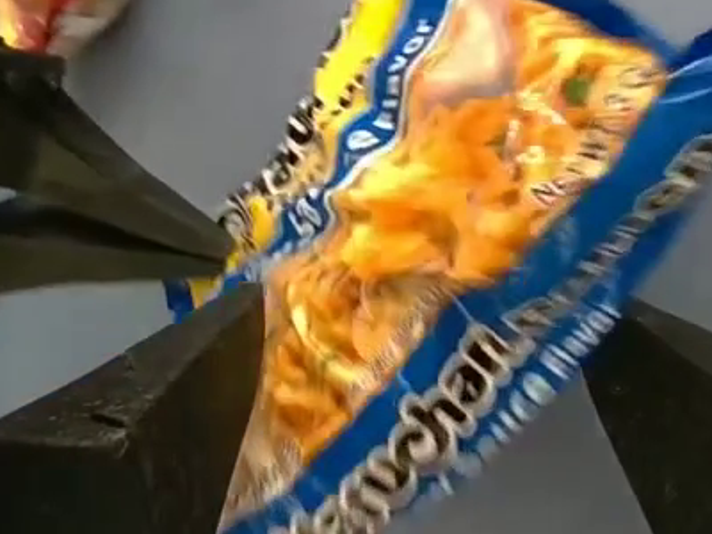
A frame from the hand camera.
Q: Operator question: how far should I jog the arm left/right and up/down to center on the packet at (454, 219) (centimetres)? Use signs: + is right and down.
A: [+0.2, -2.2]
